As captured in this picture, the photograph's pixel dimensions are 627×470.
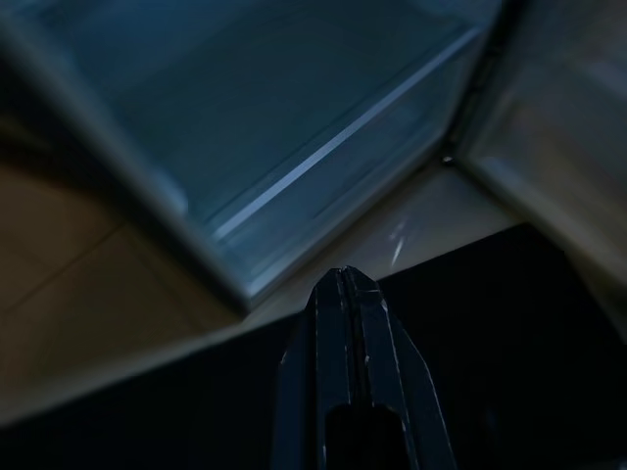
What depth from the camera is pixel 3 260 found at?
838 millimetres

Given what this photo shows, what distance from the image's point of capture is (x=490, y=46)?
528mm

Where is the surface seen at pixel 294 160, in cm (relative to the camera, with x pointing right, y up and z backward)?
(-2.6, 9.8, -49.6)

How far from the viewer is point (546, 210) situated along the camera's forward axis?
65.4 centimetres

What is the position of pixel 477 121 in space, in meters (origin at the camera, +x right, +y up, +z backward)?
(0.265, 0.189, -0.636)

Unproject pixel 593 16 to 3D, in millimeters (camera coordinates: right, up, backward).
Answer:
(296, 237, -414)

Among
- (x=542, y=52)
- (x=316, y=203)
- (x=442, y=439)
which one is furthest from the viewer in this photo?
(x=316, y=203)

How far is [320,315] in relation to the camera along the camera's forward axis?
81 millimetres

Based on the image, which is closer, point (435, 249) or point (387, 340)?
point (387, 340)

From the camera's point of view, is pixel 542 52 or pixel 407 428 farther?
pixel 542 52

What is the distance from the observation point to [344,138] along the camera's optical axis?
49.7 cm

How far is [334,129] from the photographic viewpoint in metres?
0.507

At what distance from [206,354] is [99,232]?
1.228ft

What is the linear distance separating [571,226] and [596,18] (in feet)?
1.078

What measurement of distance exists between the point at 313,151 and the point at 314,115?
2.36 inches

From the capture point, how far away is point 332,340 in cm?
7.6

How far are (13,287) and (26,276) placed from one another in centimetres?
3.5

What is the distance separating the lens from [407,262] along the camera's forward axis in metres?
0.737

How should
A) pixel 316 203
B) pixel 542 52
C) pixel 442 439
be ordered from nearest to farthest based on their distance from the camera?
pixel 442 439
pixel 542 52
pixel 316 203

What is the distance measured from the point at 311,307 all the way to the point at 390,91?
49.4 centimetres

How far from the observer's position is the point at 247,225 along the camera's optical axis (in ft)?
1.612

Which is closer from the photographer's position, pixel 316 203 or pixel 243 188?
pixel 243 188

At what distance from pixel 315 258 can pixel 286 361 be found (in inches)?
26.13
